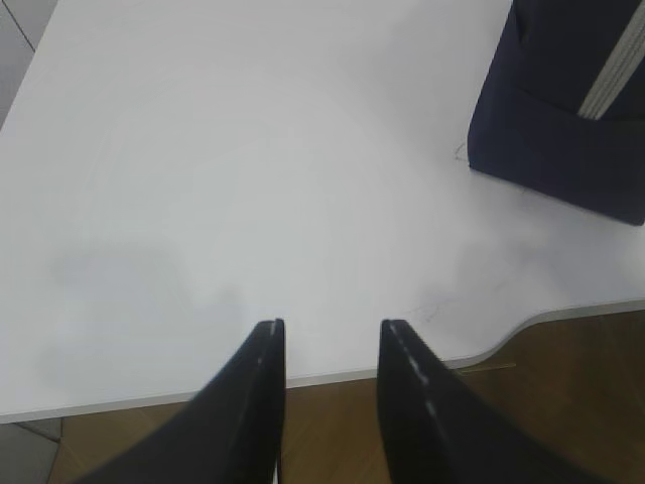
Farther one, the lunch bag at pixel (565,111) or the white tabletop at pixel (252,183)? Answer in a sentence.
The farther one is the white tabletop.
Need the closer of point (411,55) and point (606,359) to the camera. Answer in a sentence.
Point (411,55) sits closer.
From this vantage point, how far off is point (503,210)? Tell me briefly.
39.0 centimetres, roughly.
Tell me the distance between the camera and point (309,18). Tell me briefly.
Estimated at 56.7 centimetres.
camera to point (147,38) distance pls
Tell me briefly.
57.9 centimetres from the camera.
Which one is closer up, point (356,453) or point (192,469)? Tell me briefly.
Closer: point (192,469)
